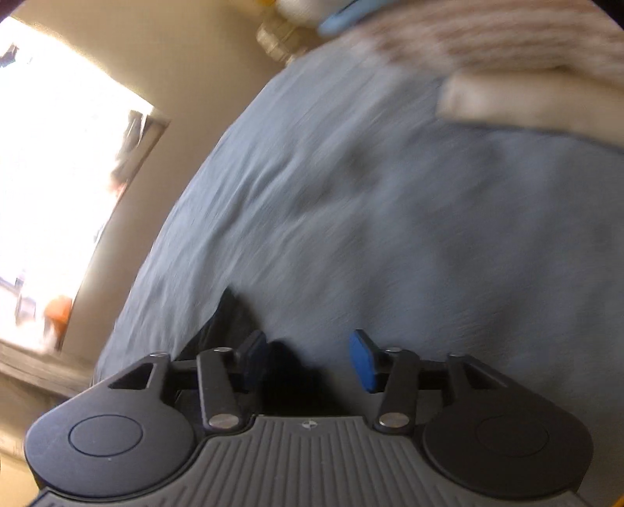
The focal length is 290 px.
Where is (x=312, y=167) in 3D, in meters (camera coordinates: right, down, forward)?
(0.002, -0.092, 0.264)

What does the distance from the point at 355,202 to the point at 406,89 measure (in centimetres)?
13.0

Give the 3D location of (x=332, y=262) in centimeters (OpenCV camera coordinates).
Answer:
(1.5, -0.2, 19.5)

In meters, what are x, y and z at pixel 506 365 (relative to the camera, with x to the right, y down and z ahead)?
(0.082, 0.042, 0.097)

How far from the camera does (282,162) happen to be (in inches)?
12.30

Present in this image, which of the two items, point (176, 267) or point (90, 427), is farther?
point (176, 267)

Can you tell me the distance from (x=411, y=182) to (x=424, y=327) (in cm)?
9.6

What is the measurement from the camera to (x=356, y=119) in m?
0.253

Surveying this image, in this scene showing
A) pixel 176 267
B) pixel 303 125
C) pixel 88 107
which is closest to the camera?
pixel 303 125

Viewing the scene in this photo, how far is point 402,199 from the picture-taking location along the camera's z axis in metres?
0.176

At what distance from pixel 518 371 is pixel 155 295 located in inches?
19.43

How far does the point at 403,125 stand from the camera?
0.668 feet

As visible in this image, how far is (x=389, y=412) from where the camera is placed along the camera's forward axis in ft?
0.201

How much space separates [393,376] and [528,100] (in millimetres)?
162

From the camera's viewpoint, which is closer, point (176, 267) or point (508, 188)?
point (508, 188)

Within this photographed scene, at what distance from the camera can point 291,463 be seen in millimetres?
46

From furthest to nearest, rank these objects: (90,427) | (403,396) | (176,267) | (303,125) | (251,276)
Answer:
(176,267)
(303,125)
(251,276)
(403,396)
(90,427)

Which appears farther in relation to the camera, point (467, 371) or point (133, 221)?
point (133, 221)

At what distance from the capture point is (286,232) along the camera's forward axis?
0.809 feet

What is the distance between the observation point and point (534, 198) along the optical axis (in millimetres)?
114

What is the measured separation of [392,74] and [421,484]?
12.75 inches

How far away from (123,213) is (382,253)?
1322mm

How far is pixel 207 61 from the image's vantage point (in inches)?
39.32
